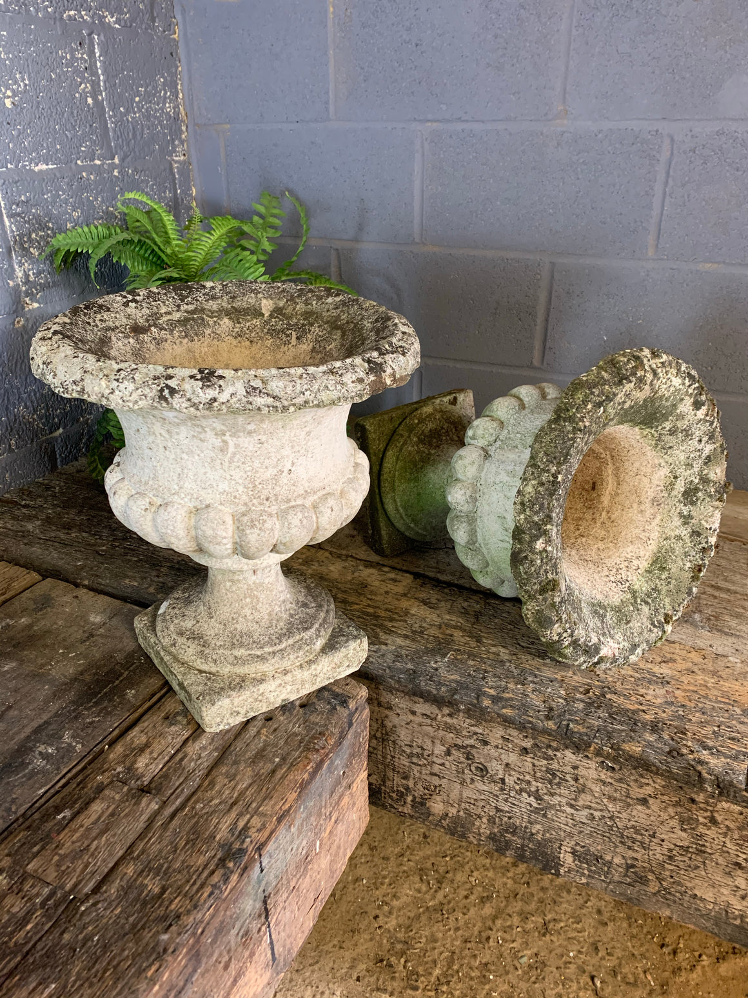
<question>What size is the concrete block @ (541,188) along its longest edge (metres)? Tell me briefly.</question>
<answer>About 0.39 m, I think.</answer>
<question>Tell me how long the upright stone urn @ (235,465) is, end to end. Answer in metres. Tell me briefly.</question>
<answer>Probably 0.50 m.</answer>
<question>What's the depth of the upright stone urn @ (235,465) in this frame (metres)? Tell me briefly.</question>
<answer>0.95 m from the camera.</answer>
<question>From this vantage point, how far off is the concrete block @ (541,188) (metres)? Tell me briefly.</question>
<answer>About 1.50 m.</answer>
